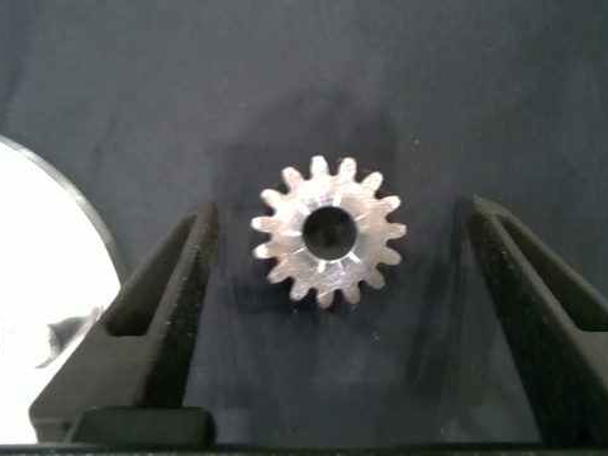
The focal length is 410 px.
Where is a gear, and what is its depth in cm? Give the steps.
Position in the image: (328, 228)
Edges: (322, 157), (334, 293)
Apparent span = sqrt((334 - 322)**2 + (293 - 157)**2) = 137 px
Physical span ~ 4.0 cm
Distance = focal length * physical span / apparent span = 410 * 4.0 / 137 = 12.0 cm
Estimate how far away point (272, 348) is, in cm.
14.5
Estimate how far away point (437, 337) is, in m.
0.144
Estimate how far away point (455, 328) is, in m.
0.143
